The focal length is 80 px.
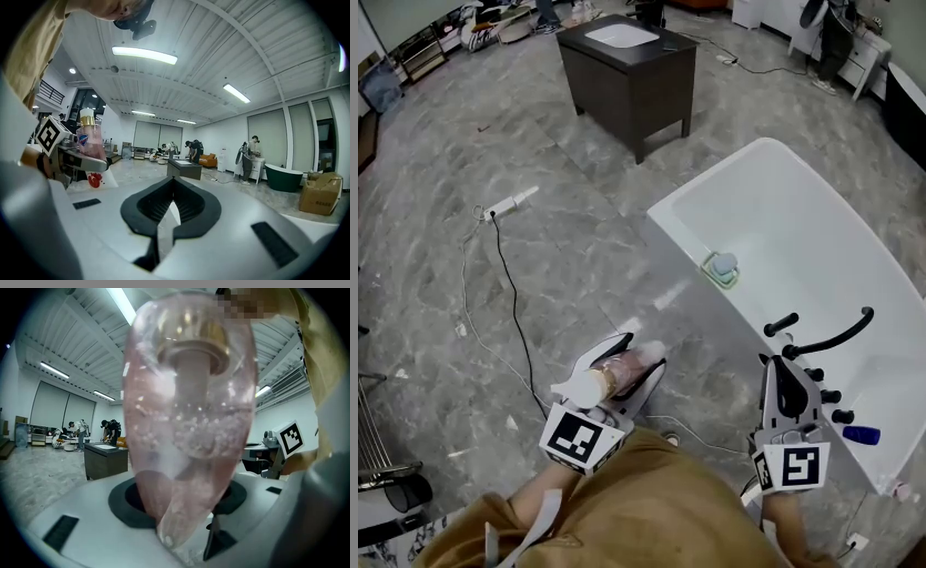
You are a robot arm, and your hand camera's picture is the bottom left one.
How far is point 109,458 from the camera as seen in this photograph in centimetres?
94.5

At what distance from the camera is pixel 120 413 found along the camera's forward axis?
4310mm

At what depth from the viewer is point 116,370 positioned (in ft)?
6.195

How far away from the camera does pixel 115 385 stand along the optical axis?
8.825 ft

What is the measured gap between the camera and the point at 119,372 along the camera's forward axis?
2003 mm

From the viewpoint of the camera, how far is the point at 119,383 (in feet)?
8.570

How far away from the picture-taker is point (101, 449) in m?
0.982

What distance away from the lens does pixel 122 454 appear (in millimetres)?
1210

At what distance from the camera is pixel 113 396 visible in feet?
11.535
